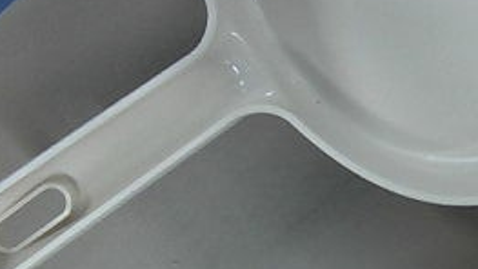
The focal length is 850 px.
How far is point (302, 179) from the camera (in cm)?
37.8
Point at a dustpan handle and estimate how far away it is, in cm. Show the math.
Pixel: (29, 215)
Edges: (67, 137), (117, 206)
Size in the image = √((117 − 67)² + (206 − 137)²) = 85 px
Physical size ≈ 3.0 cm
Distance = focal length × physical size ÷ size in the image = 850 × 3.0 ÷ 85 = 30.0 cm
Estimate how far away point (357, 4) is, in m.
0.362
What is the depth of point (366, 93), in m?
0.370
